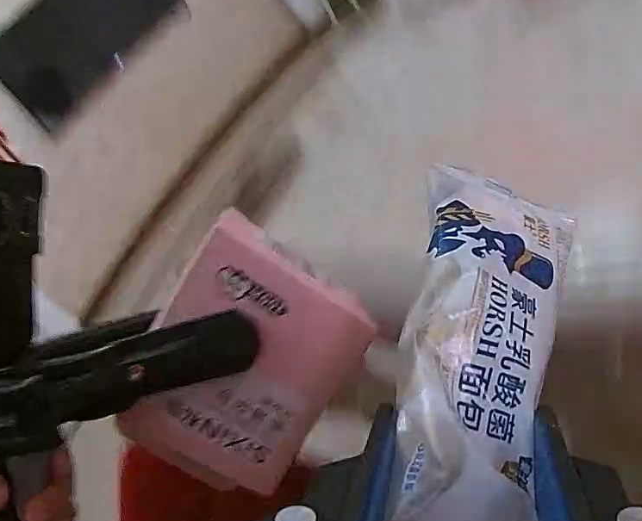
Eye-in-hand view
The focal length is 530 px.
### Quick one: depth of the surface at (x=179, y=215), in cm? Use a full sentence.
The surface at (x=179, y=215) sits 292.5 centimeters from the camera.

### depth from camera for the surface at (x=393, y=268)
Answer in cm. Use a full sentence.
The surface at (x=393, y=268) appears at a camera distance of 26.7 centimeters.

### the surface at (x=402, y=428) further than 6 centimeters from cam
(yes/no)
yes

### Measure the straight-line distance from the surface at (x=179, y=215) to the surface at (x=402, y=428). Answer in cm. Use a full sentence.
The surface at (x=402, y=428) lies at a distance from the surface at (x=179, y=215) of about 295.2 centimeters.

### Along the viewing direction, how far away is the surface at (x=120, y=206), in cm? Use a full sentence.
The surface at (x=120, y=206) appears at a camera distance of 296.4 centimeters.

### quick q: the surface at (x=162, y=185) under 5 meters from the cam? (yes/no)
yes

